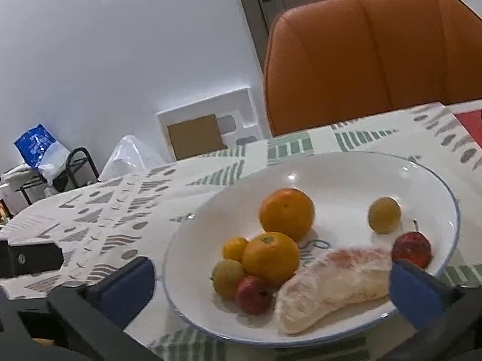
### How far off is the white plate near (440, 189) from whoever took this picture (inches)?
9.9 in.

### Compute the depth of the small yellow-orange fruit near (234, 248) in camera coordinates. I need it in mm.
281 mm.

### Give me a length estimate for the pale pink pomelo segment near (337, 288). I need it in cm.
7.8 cm.

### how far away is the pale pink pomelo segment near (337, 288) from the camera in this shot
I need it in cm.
22.4 cm.

